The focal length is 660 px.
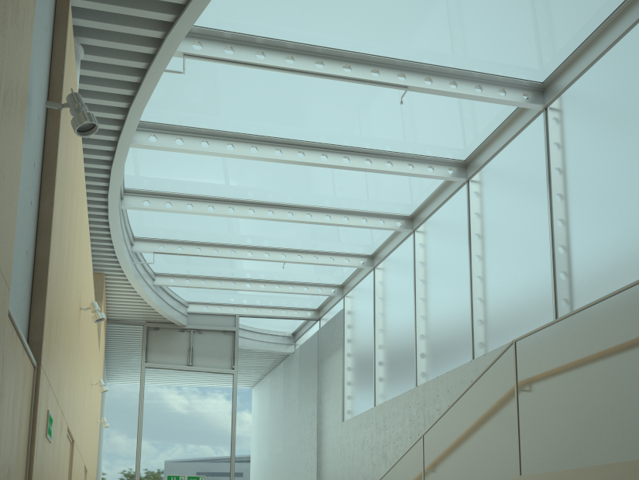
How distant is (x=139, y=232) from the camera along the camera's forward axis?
36.5ft

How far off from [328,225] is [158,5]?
5135mm

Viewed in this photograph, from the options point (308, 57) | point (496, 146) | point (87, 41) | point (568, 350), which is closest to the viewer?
point (568, 350)

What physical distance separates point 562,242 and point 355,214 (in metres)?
4.16

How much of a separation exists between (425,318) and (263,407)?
5646 mm

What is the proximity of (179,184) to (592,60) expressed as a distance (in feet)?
17.5

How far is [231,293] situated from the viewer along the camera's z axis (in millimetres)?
14255

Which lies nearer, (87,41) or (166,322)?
(87,41)

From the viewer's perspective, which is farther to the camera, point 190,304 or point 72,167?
point 190,304

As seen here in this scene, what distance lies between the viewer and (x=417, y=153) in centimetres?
927

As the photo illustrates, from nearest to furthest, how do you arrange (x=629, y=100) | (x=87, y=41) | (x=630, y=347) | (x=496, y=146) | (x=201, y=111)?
(x=630, y=347) → (x=87, y=41) → (x=629, y=100) → (x=201, y=111) → (x=496, y=146)

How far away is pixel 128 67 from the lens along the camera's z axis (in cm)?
668

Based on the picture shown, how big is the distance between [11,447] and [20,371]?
0.35 meters

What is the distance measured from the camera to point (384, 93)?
8.02m

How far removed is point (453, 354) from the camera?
8997 mm

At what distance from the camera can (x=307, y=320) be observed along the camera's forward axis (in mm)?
15412

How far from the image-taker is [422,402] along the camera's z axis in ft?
31.4

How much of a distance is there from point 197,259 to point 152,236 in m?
1.22

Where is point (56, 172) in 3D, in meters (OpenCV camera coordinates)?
(-1.38, -0.33, 3.67)

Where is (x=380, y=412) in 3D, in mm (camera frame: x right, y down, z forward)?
(1061, 2886, 11033)

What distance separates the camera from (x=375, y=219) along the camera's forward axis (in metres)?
10.9

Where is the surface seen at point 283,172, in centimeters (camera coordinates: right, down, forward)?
(-50, -86, 955)

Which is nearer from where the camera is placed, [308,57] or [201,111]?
[308,57]
